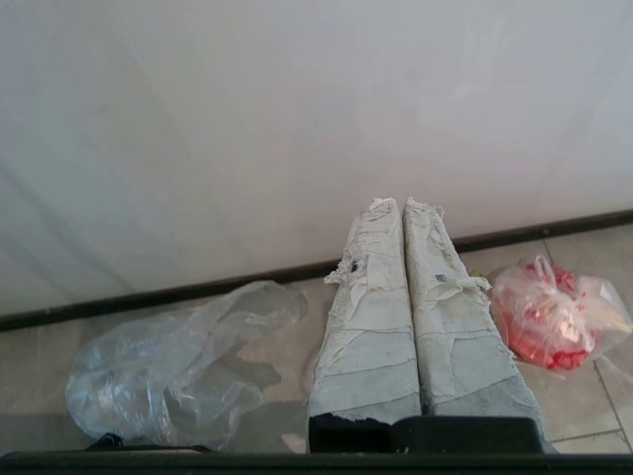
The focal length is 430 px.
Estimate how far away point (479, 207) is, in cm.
75.9
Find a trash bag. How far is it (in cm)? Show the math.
Pixel: (562, 320)
Opposite edges: (532, 260), (583, 363)
Size in the image = sqrt((583 - 532)**2 + (363 - 260)**2) = 115 px
True size ~ 18.9 cm
Depth = focal length * true size / size in the image = 430 * 18.9 / 115 = 70.7 cm
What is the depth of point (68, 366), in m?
0.807
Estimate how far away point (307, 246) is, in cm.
78.7
